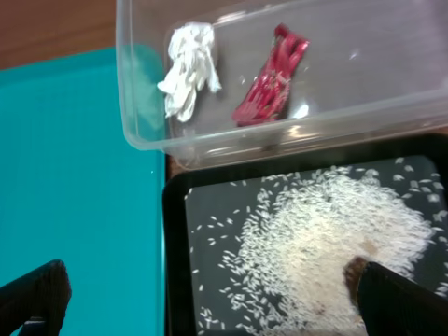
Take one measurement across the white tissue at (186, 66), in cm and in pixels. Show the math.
Real span ≈ 9.1 cm
Edges: (182, 27), (192, 113)
Span in the image = √((192 − 182)² + (113 − 27)²) = 87 px
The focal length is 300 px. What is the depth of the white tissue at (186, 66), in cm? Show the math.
Distance from the camera = focal length × real span ÷ span in the image = 300 × 9.1 ÷ 87 = 31.4 cm
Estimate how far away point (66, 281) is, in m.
0.095
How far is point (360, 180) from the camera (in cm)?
29.3
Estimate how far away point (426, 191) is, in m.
0.277
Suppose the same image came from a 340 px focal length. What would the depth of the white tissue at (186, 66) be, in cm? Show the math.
Distance from the camera = focal length × real span ÷ span in the image = 340 × 9.1 ÷ 87 = 35.6 cm
